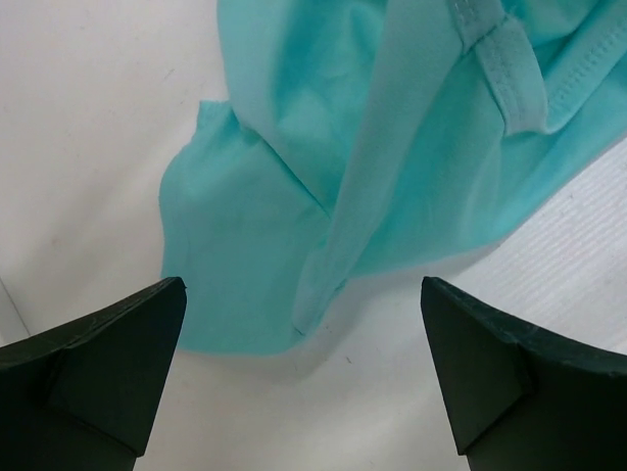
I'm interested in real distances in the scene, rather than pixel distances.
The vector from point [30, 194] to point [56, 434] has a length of 29.8cm.
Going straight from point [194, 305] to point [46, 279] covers 13.6cm.
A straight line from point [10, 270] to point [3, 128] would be 12.0cm long.
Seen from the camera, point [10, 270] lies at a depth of 31.0cm.
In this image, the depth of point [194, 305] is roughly 24.7cm.
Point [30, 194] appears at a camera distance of 31.2cm.
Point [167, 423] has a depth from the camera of 24.9cm.
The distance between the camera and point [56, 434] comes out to 7.8cm.
